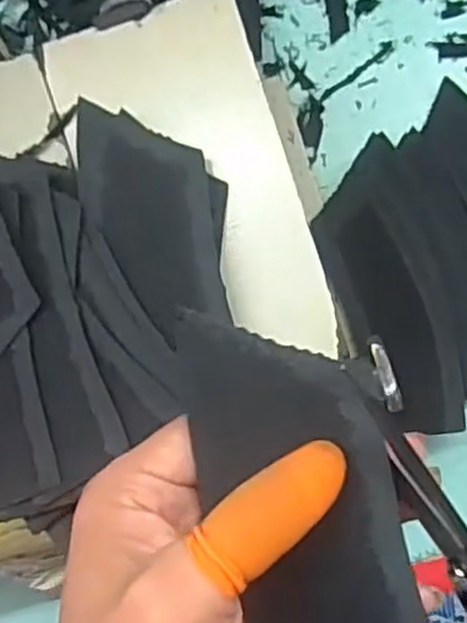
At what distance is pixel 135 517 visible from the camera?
0.208m

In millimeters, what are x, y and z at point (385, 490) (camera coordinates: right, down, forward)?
(43, 51, 203)

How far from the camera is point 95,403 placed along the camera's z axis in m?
0.320

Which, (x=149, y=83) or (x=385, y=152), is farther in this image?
(x=385, y=152)

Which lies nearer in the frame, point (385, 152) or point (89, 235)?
point (89, 235)

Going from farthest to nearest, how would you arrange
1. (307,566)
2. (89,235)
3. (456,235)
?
(456,235) → (89,235) → (307,566)

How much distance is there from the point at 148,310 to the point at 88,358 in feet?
0.105

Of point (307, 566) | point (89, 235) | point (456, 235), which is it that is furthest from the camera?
point (456, 235)

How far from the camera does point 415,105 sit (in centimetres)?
46.1

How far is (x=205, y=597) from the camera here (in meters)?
0.178

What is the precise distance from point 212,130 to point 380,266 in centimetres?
15.3

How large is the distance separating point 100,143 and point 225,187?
56mm

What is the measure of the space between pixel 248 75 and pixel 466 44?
0.648ft

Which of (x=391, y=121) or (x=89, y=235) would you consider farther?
(x=391, y=121)

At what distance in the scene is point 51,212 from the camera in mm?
330

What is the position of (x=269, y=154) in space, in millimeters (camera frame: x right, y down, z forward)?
(17, -70, 335)

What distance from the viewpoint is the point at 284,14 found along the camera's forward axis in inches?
18.90

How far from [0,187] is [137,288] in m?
0.069

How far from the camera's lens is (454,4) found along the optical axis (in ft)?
1.520

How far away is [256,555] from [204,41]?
0.242m

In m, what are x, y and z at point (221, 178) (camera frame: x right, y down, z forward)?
(-0.004, -0.059, 0.338)

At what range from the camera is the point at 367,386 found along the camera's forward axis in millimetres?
202

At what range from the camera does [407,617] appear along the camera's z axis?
0.204 meters
